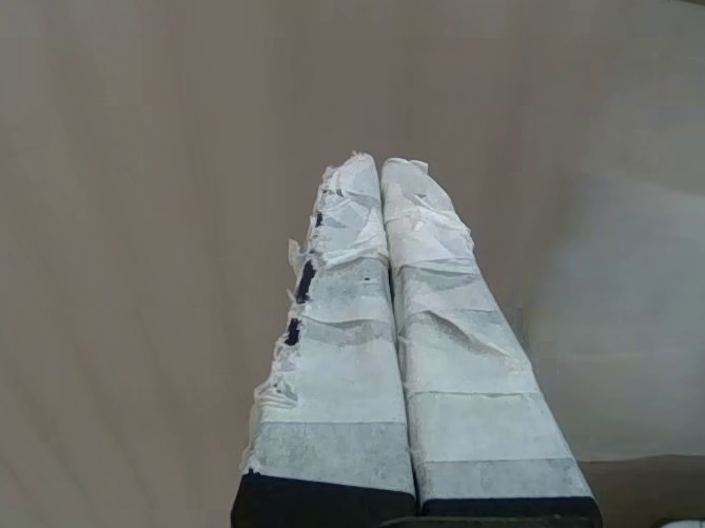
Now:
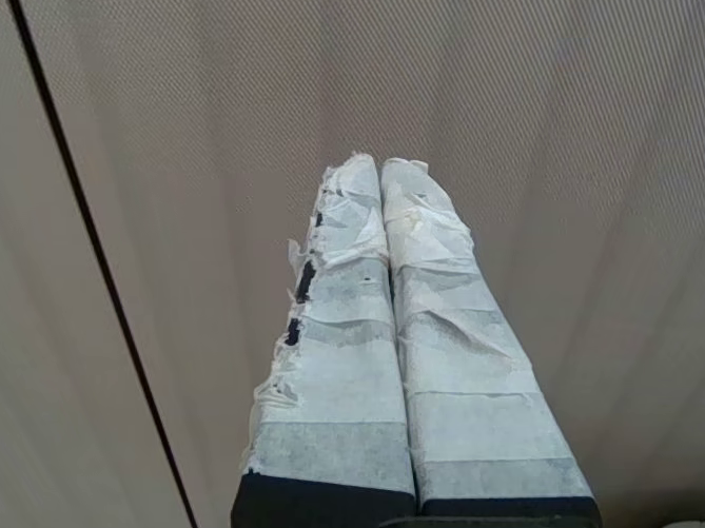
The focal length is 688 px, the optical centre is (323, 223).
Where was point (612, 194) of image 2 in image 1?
[175, 183]
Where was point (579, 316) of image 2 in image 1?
[211, 308]
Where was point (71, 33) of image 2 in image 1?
out of view
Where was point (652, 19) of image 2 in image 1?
[115, 4]
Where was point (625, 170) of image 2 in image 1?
[174, 159]
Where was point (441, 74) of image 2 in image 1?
out of view
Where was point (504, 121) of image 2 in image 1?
[22, 108]
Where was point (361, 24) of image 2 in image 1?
out of view
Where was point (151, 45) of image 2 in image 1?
out of view
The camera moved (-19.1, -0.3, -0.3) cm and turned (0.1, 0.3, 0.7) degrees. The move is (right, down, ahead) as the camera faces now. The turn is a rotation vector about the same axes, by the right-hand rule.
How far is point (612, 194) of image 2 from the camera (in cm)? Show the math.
In image 1: (175, 183)
Lens distortion: small
Without the rotation = (175, 183) rotated by (-0.1, -0.3, -0.7) degrees = (171, 186)
Disparity in x = 171 − 612 = -441 px
Pixels from centre = 171 − 323 = -152 px
Depth = (focal length × move right − pixels from centre × move ahead) / disparity = (688 × (-19.1) − (-152) × (-0.3)) / (-441) = (-13140.8 − 45.6) / (-441) = -13186.4 / (-441) = 29.9 cm
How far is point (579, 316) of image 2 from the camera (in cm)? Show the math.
In image 1: (211, 308)
Lens distortion: small
Without the rotation = (211, 308) rotated by (-0.1, -0.3, -0.7) degrees = (208, 311)
Disparity in x = 208 − 579 = -371 px
Pixels from centre = 208 − 323 = -115 px
Depth = (focal length × move right − pixels from centre × move ahead) / disparity = (688 × (-19.1) − (-115) × (-0.3)) / (-371) = (-13140.8 − 34.5) / (-371) = -13175.3 / (-371) = 35.5 cm
